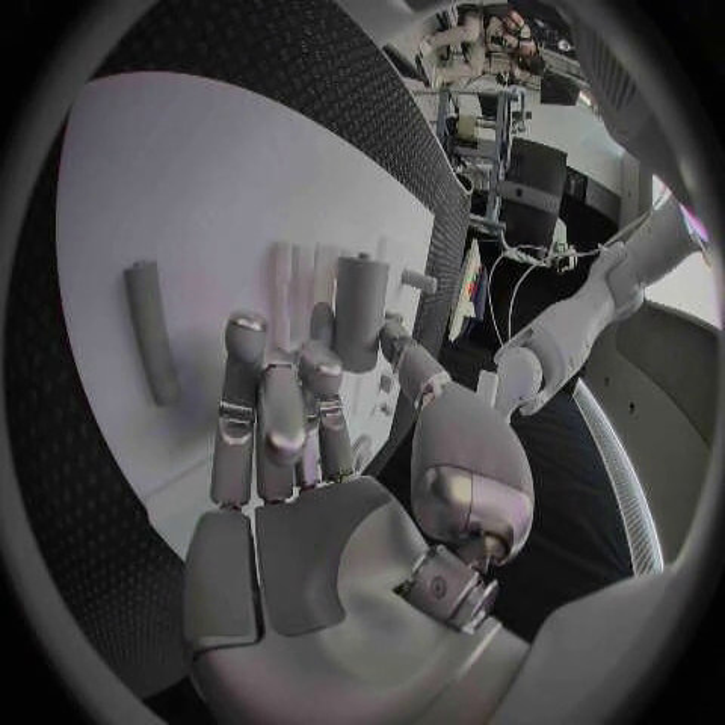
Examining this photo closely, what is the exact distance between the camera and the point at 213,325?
0.091 metres

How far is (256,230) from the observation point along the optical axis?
0.306 ft

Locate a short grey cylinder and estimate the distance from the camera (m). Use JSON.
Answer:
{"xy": [361, 310], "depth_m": 0.123}

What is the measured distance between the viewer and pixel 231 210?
7.9 cm

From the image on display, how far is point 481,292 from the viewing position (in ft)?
4.769

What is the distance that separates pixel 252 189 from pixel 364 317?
0.291 feet

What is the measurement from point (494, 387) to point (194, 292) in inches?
14.02

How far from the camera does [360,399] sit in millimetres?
262

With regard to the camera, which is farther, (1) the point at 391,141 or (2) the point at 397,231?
(2) the point at 397,231

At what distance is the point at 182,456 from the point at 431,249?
1.275 feet

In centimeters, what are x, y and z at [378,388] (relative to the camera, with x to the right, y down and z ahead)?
(3.1, 3.3, 30.0)

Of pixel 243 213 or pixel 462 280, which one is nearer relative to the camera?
pixel 243 213

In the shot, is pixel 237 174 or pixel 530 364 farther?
pixel 530 364

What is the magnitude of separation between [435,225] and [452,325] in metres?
1.120

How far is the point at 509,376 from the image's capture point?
0.273m

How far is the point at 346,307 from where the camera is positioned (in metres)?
0.124

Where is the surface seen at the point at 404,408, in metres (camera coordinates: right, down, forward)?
(0.119, 0.097, 0.505)

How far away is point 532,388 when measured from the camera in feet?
0.797
